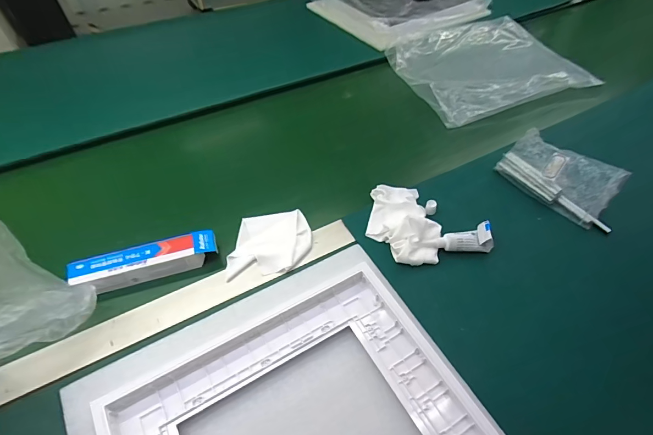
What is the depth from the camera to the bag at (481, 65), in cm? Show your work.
Edges: (385, 52), (602, 82)
Physical size parallel to the image plane ≈ 49.9 cm
Size in pixels = √((602 - 385)² + (82 - 52)²) = 219 px
Focal length ≈ 360 px
Distance from the camera = focal length × physical size / size in pixels = 360 × 49.9 / 219 = 82.0 cm
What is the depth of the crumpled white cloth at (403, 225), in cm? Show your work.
Edges: (403, 187), (403, 264)
Physical size parallel to the image plane ≈ 11.2 cm
Size in pixels = 264 - 187 = 77 px
Distance from the camera = focal length × physical size / size in pixels = 360 × 11.2 / 77 = 52.4 cm
